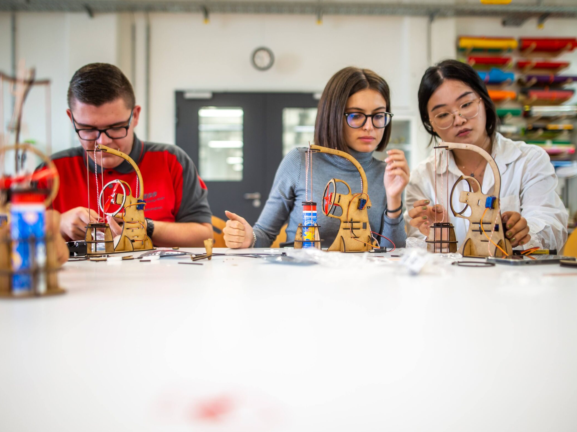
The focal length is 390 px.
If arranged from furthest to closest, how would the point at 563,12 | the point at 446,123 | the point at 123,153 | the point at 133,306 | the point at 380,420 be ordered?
the point at 563,12 > the point at 446,123 > the point at 123,153 > the point at 133,306 > the point at 380,420

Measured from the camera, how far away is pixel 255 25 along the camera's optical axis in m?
4.52

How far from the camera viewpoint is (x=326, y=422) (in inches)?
12.2

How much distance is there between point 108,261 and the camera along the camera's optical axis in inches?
38.7

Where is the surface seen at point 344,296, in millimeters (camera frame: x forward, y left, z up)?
(566, -81, -116)

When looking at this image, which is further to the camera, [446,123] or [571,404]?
[446,123]

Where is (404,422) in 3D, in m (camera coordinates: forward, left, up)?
(0.31, -0.09, -0.17)

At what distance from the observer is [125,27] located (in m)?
4.43

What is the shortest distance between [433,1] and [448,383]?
5.02m

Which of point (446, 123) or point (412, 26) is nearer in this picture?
point (446, 123)

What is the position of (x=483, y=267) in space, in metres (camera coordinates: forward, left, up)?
(0.89, -0.44, -0.12)

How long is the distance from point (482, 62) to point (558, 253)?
387 cm

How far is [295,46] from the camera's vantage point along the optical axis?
4.54 meters

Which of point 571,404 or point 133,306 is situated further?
point 133,306

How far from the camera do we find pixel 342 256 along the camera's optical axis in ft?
3.28

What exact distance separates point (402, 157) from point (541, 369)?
1.01 meters

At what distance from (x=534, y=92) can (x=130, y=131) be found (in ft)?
15.0

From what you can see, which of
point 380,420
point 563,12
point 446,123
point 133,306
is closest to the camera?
point 380,420

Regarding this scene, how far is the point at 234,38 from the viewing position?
4515 millimetres

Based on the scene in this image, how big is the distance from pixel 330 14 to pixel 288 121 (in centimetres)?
127

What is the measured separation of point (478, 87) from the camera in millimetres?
1684

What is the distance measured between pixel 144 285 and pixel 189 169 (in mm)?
1351

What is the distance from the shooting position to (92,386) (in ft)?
1.03
